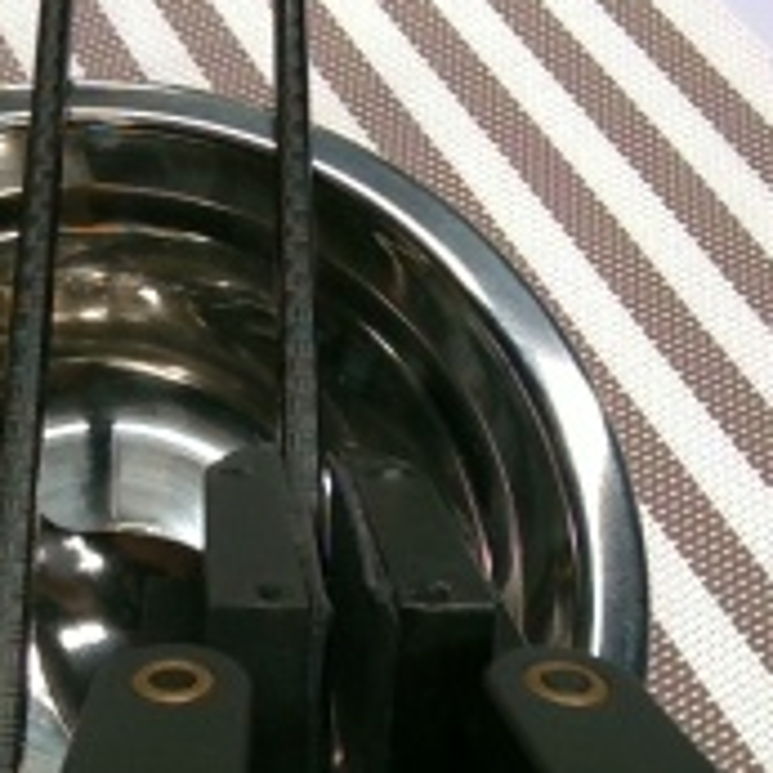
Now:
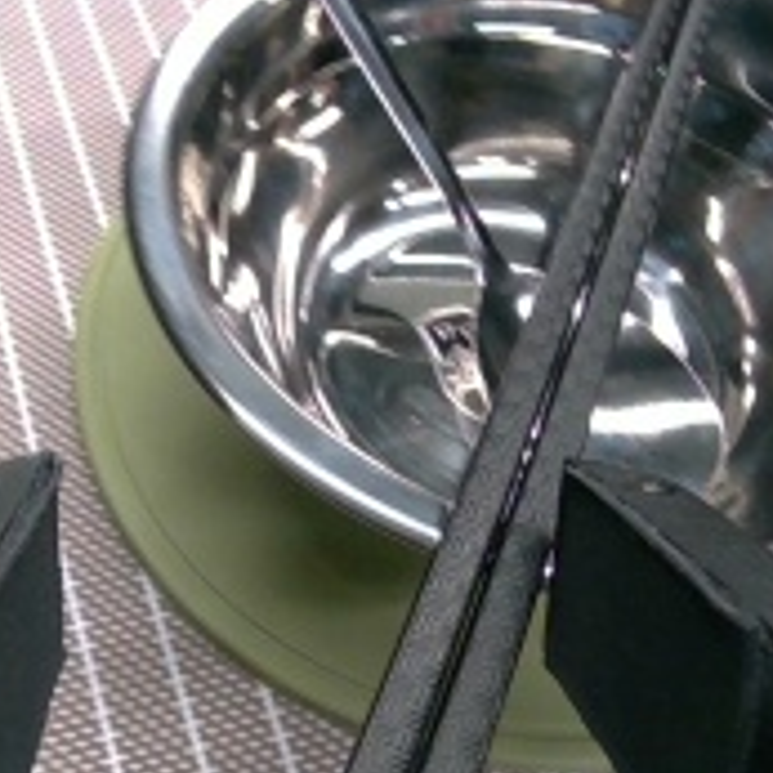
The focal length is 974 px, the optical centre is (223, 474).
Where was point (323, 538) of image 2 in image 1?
out of view
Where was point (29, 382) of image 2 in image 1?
out of view
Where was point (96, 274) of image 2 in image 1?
out of view
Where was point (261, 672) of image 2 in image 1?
out of view
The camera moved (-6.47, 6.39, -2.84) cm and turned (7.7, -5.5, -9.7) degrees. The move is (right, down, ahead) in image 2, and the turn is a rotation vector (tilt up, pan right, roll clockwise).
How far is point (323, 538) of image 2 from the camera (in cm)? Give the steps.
Match in image 1: out of view, so can't triangulate
Depth by eye ≈ 16.2 cm
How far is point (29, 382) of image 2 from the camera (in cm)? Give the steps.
Match in image 1: out of view, so can't triangulate
Depth by eye ≈ 18.8 cm
